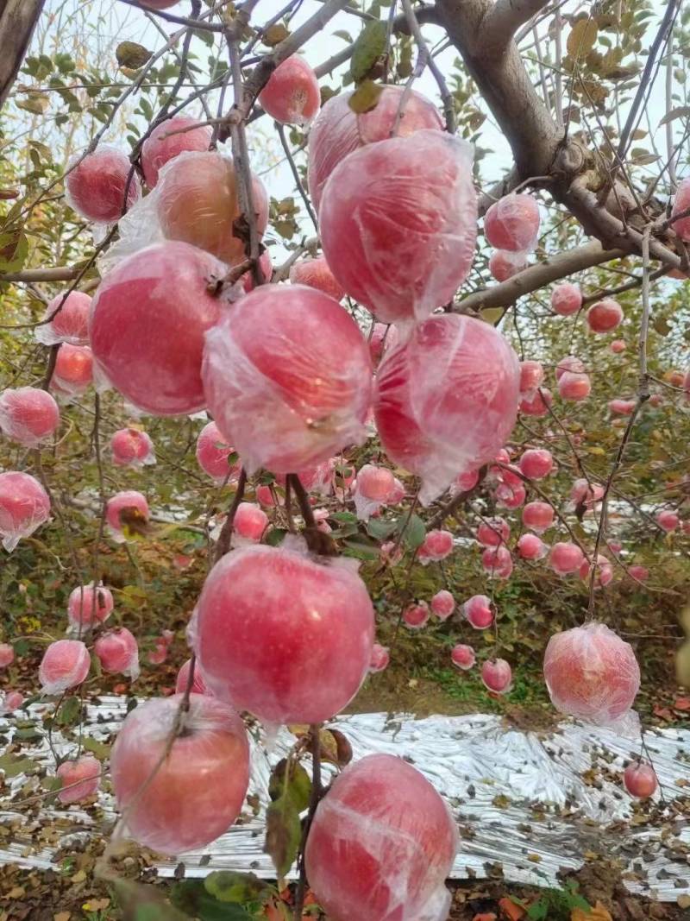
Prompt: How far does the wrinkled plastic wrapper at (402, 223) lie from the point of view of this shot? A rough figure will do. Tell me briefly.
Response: 467 mm.

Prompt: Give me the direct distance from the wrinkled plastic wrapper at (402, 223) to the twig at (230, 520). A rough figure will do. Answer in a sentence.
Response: My estimate is 184 mm.

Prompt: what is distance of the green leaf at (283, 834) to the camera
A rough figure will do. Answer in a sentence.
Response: Its depth is about 468 mm.

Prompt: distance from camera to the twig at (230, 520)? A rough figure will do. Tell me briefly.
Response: Somewhere near 476 mm.

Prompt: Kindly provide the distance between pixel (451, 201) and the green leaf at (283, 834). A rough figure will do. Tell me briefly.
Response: About 352 mm, straight-line.

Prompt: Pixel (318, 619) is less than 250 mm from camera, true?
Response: No.

